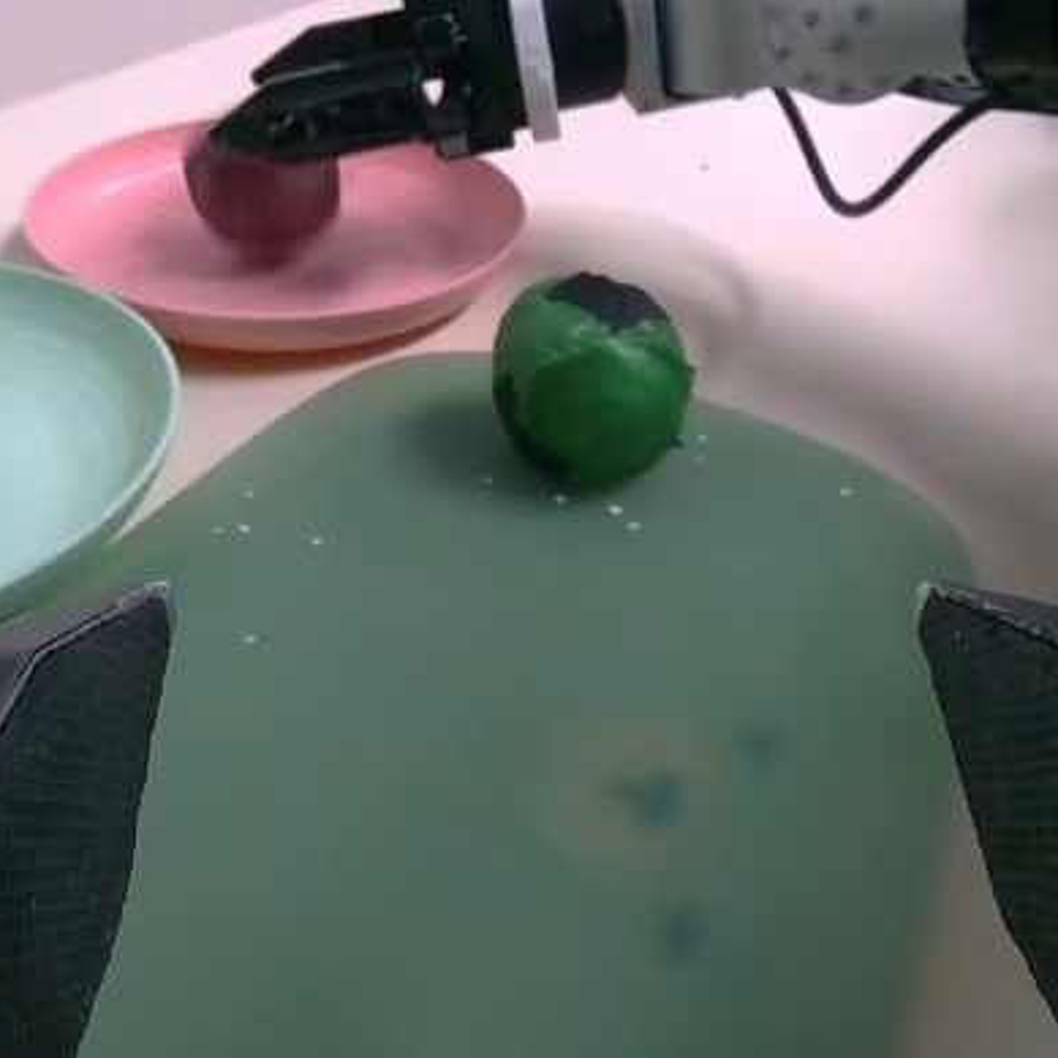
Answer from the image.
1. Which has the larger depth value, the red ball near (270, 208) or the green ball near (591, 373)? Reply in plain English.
Of the two, the red ball near (270, 208) and the green ball near (591, 373), the farther is the red ball.
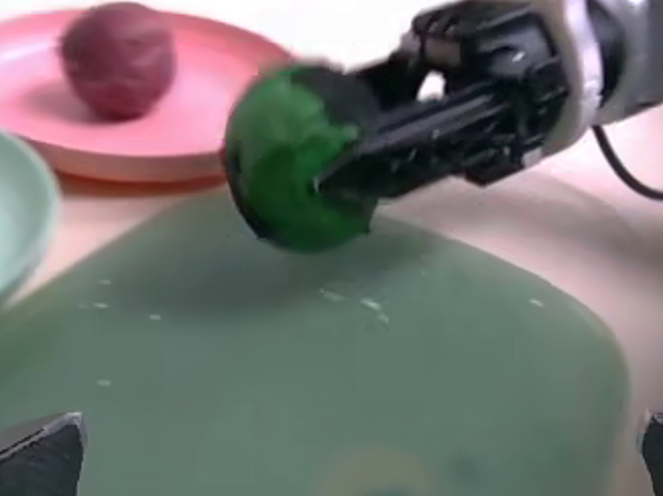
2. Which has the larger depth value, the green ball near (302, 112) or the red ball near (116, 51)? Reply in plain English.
Of the two, the green ball near (302, 112) and the red ball near (116, 51), the farther is the red ball.
